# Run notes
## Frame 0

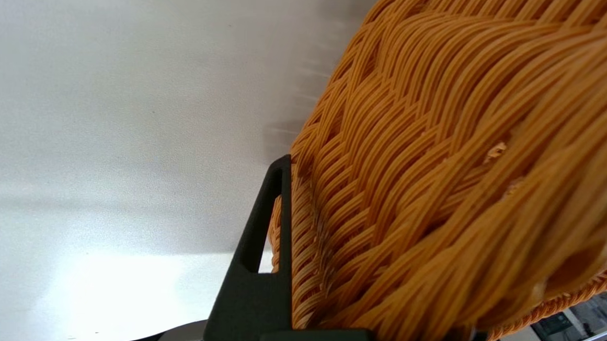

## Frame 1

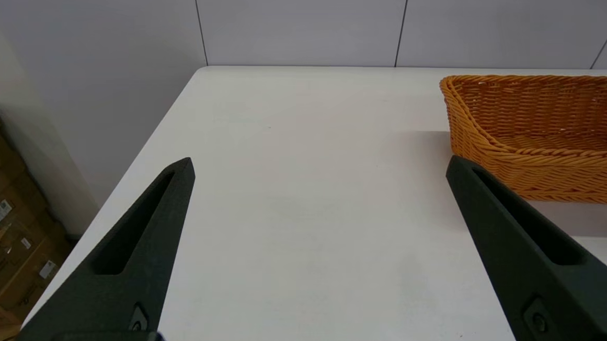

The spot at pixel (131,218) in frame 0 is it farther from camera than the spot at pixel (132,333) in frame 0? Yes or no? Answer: no
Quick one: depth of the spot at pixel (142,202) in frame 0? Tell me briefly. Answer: About 15.8 centimeters from the camera.
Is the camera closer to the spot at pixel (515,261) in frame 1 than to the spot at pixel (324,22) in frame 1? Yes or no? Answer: yes
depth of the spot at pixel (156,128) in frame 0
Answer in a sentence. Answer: The depth is 13.2 centimeters.
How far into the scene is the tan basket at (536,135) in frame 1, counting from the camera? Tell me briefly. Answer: Roughly 50.4 centimeters.
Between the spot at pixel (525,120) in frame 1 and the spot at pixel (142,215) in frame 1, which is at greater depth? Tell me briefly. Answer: Farther: the spot at pixel (525,120) in frame 1
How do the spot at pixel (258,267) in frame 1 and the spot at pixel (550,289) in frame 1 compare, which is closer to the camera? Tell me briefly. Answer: Going with the spot at pixel (550,289) in frame 1.
